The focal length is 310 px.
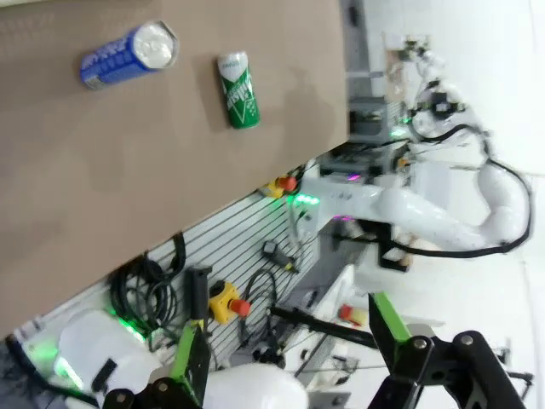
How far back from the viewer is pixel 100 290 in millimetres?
478

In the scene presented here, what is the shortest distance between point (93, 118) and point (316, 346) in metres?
1.154

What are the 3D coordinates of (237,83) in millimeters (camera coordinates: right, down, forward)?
(-68, -225, 466)

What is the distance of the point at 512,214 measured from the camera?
0.691 metres

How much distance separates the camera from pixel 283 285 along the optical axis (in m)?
1.086

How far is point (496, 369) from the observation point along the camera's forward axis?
0.071 m

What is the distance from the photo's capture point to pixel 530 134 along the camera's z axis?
299.6cm

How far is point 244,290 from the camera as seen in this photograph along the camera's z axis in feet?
2.941

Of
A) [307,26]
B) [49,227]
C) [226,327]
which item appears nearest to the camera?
[49,227]

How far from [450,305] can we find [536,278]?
1.475m

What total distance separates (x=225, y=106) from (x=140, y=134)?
0.178m

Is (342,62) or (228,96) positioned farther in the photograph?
(342,62)

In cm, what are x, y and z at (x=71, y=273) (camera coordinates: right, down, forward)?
(-25.9, 6.6, 32.0)

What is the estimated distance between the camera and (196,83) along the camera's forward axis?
1.435 ft

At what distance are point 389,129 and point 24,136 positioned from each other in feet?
8.545

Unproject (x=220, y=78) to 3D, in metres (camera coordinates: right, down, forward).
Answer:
(-0.099, -0.240, 0.476)

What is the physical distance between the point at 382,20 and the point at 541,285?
4.302 meters

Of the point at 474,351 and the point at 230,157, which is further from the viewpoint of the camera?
the point at 230,157

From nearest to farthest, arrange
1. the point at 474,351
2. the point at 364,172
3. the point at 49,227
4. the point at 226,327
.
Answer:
the point at 474,351 → the point at 49,227 → the point at 226,327 → the point at 364,172

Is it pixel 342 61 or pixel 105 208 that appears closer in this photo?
pixel 105 208

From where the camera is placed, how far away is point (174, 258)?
0.644 m

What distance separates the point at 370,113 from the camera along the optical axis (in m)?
2.701

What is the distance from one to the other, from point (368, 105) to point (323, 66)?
79.29 inches
